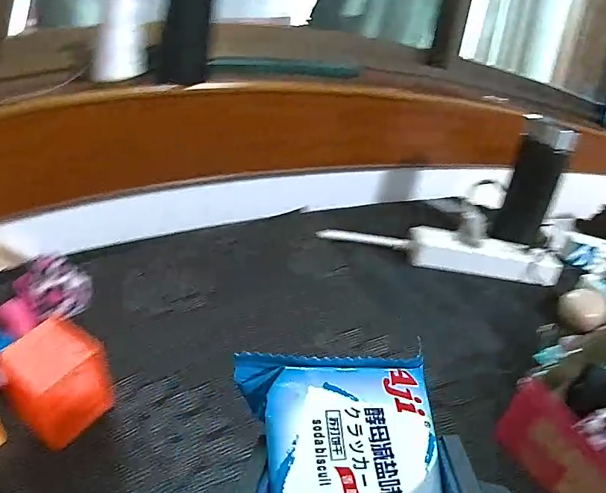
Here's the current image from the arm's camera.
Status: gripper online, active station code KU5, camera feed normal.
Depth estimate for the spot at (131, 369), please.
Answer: about 31.3 cm
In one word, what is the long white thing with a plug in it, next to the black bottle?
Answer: Socket
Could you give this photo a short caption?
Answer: Blue snack packet above a dark surface
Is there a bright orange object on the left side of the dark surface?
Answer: Yes, a bright orange block-like object sits on the left.
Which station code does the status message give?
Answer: Station code KU5
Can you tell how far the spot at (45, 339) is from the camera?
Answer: about 25.8 cm
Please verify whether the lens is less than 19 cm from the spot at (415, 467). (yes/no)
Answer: yes
